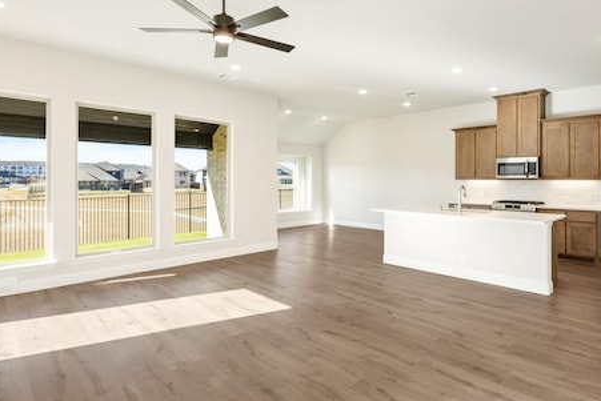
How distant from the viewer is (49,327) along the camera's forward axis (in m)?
3.86

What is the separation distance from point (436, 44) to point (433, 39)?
0.62ft

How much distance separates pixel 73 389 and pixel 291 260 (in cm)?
393

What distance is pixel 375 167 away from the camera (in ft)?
32.9

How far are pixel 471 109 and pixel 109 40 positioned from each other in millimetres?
6816

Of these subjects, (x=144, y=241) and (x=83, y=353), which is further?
(x=144, y=241)

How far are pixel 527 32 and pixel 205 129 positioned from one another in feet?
16.8

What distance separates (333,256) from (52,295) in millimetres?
3993

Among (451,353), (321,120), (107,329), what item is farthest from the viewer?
(321,120)

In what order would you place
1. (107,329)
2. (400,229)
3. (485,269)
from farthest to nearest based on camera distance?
(400,229), (485,269), (107,329)

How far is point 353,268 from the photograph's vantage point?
580 cm

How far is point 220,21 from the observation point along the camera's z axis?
306 cm

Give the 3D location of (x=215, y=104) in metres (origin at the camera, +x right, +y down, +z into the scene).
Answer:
(-1.43, -1.65, 6.50)

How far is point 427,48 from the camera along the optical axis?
4449mm

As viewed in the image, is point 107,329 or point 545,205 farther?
point 545,205

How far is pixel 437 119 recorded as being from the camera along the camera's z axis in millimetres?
8532

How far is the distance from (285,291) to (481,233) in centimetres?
265

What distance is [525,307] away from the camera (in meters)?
3.90

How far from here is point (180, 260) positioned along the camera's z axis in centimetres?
626

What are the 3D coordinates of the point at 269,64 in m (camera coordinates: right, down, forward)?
(-0.42, -1.95, 5.32)

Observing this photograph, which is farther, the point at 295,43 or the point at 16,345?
the point at 295,43

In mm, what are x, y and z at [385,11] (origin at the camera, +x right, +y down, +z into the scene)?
(832, -1838, 3483)

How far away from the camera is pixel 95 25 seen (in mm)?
4138
